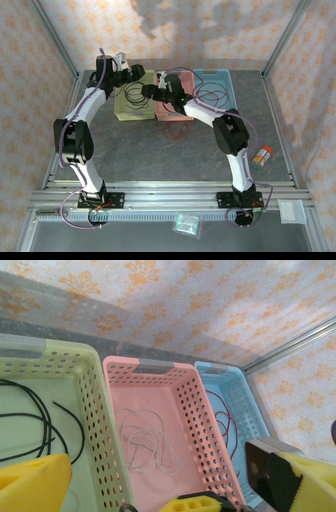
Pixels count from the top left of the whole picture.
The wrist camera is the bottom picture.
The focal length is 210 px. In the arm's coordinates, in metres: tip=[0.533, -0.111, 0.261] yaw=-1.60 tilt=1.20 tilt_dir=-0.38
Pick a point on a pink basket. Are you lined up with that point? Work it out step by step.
Pink basket: pixel (153, 368)
Where the gripper would land, going straight down: (39, 503)
Gap right in the image ≈ 0.098 m
Gap up in the image ≈ 0.209 m
Image right, in the arm's axes = (cos(yaw), sin(yaw)) = (cos(-1.60), sin(-1.60)) = (-0.029, -1.000)
Image up, in the arm's axes = (-sin(yaw), cos(yaw)) = (1.000, -0.029)
Move = gap right · image right + gap up · image up = 0.098 · (-0.029, -1.000) + 0.209 · (1.000, -0.029) = (0.206, -0.104) m
Target = tip + move = (0.533, -0.111) + (0.206, -0.104) = (0.739, -0.215) m
Length of the move = √(0.206² + (-0.104)²) = 0.231 m
Lined up (within 0.02 m)? 0.231 ≥ 0.02, so no
